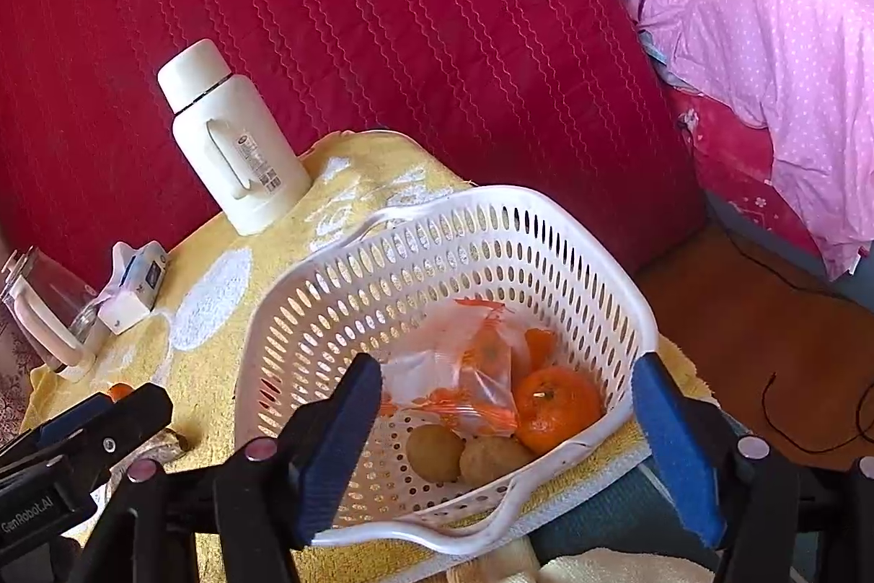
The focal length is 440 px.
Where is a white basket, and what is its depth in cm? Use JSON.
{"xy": [509, 245], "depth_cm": 24.4}
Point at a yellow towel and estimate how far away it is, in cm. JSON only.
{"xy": [189, 346], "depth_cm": 35.2}
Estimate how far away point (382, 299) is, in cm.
24.4
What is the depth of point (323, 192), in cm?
49.4
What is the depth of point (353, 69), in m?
0.850
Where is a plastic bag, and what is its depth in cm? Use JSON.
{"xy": [453, 369], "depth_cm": 17.8}
